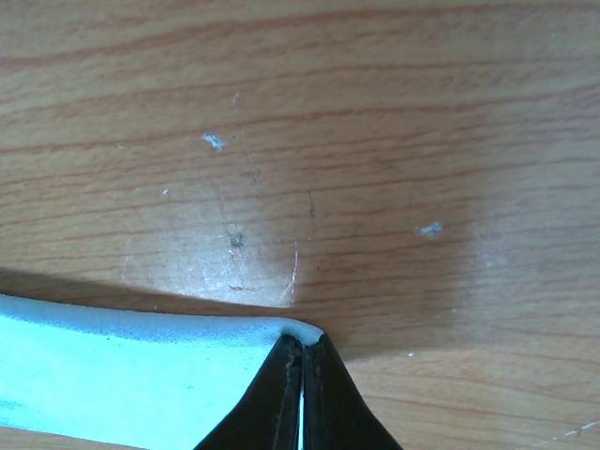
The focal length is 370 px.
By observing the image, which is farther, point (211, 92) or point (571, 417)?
point (571, 417)

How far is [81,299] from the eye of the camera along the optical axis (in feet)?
0.33

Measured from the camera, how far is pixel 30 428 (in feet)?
0.43

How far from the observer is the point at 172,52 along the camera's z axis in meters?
0.07

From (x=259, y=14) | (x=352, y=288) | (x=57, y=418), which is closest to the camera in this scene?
(x=259, y=14)

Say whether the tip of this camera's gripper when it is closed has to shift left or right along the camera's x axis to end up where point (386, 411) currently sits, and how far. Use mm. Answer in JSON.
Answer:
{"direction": "right", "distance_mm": 23}

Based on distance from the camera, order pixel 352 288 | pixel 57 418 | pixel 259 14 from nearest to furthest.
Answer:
pixel 259 14 < pixel 352 288 < pixel 57 418

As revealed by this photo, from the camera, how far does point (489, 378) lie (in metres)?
0.09

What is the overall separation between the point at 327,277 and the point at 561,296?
0.05 meters

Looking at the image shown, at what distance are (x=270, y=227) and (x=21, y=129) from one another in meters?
0.06

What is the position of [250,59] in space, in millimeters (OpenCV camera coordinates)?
(-9, -30, 67)

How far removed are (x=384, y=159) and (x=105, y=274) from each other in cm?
7.6

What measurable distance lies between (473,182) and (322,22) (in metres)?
0.04

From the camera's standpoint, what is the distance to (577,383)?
0.286 feet

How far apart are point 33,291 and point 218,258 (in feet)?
0.19

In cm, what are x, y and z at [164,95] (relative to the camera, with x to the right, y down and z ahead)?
(-2.7, -2.5, 7.2)

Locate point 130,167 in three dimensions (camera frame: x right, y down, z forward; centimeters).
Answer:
(-3.7, -1.2, 8.0)

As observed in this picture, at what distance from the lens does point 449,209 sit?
0.240 feet

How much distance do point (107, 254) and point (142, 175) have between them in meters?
0.03

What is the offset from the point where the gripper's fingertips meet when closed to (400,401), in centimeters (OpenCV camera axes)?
(2.6, 1.6, 0.3)

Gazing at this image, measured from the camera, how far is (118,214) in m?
0.09

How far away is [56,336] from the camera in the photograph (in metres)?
0.10

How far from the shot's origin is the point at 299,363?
0.08 meters

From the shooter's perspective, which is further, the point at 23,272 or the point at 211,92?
the point at 23,272

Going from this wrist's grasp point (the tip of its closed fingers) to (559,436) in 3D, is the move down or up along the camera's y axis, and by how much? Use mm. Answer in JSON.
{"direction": "down", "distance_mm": 23}

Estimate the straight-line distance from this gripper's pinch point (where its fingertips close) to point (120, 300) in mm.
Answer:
51
